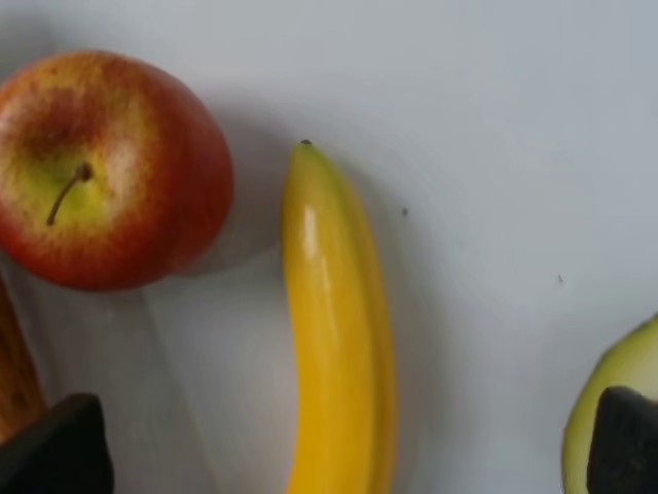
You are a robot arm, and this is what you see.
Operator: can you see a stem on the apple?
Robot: yes, a short dark one
Operator: Could you check which is nearer to the camera, pixel [316, 258] or pixel [538, 356]?
Robot: pixel [316, 258]
Operator: what depth is the apple seen at [104, 170] at
Report lengths in centimeters. Just the number.
Robot: 18.5
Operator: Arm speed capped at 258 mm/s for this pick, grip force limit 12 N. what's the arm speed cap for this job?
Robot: 258 mm/s
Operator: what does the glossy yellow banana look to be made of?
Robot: smooth plastic, looks fake
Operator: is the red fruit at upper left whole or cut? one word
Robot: whole
Operator: what is distance of pixel [346, 398] to the camera
Report lengths in centimeters. Just the number.
Robot: 21.4
